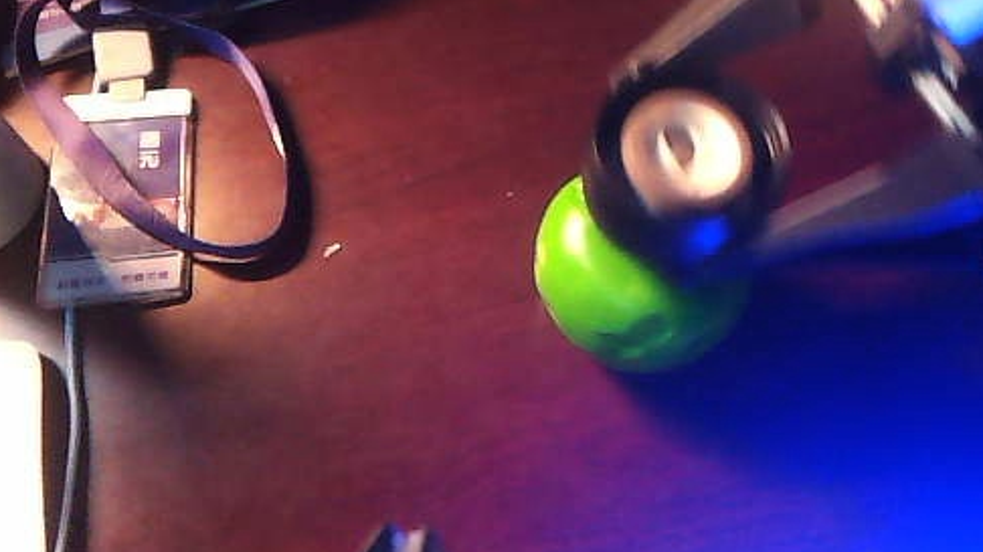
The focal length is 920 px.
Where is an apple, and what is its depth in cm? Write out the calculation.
Location: (630, 290)
Edges: (537, 236), (713, 347)
Apparent span = sqrt((713 - 537)^2 + (347 - 236)^2) = 208 px
Actual span ≈ 7.4 cm
Distance from the camera = focal length * actual span / apparent span = 920 * 7.4 / 208 = 32.7 cm
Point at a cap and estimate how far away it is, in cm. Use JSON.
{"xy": [686, 160], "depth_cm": 28.4}
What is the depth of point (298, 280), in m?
0.395
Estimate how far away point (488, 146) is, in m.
0.425
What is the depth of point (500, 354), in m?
0.378
